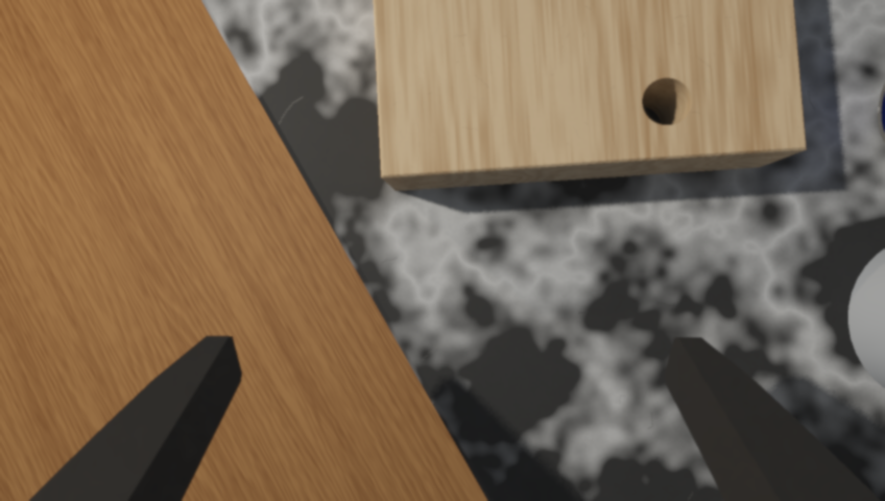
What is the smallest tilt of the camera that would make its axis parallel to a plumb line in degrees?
Around 5 degrees.
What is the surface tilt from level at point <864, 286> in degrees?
Around 90 degrees.
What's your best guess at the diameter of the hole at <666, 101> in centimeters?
Around 1.2 centimeters.
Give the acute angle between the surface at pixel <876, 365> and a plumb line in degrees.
Around 0 degrees.
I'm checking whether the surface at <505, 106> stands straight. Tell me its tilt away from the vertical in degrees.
Around 90 degrees.
